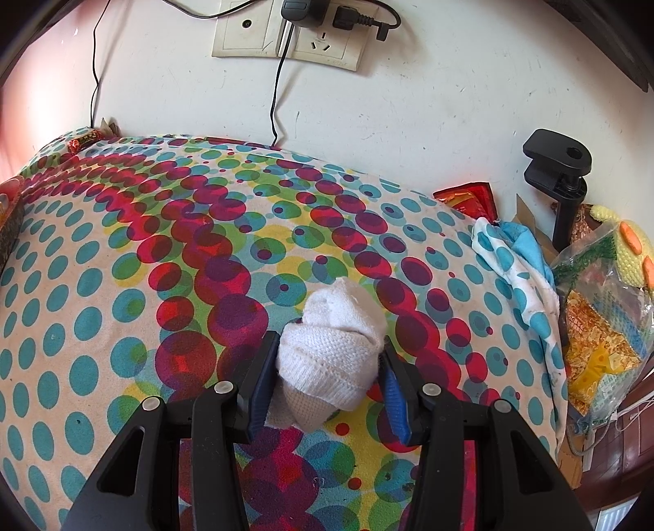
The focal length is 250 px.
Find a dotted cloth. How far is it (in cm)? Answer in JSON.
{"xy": [122, 286], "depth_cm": 12.2}
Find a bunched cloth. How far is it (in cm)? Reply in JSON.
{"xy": [515, 261], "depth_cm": 18.1}
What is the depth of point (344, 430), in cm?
10.4
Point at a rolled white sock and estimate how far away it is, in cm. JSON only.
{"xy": [331, 360], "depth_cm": 8.2}
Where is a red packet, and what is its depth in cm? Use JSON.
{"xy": [469, 198], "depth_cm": 25.3}
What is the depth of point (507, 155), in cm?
21.1
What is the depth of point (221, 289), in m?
0.14
